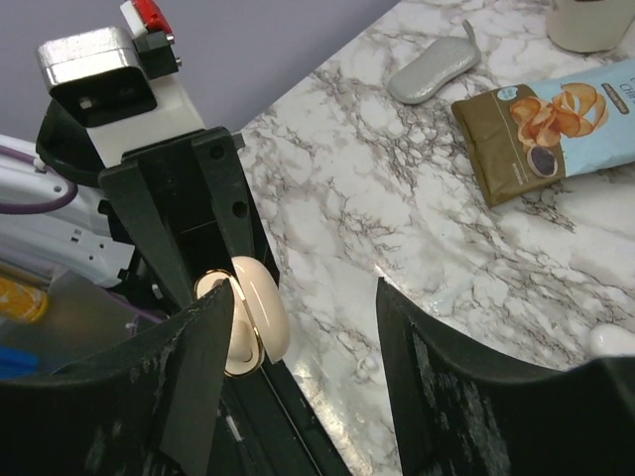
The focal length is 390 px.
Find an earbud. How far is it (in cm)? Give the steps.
Location: (261, 321)
Edges: (230, 274), (263, 360)
Size in pixels = √((263 − 230)² + (360 − 274)²) = 92 px
True size ≈ 4.3 cm
Distance = focal length × true size / size in pixels = 390 × 4.3 / 92 = 18.2 cm
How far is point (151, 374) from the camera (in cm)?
7.5
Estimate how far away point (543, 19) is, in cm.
62.5
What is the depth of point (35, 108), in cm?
58.8
